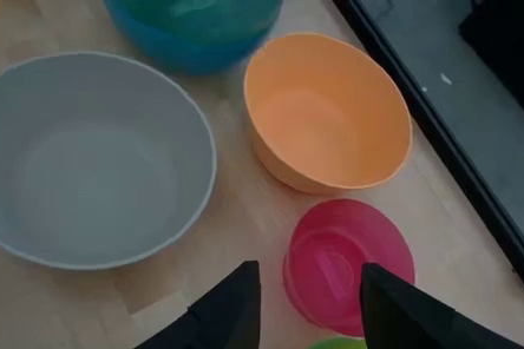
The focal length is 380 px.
the orange bowl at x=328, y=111 from fingertips, gripper axes (centimeters; positive means right and down and forward) = [5.4, -1.3, 34.5]
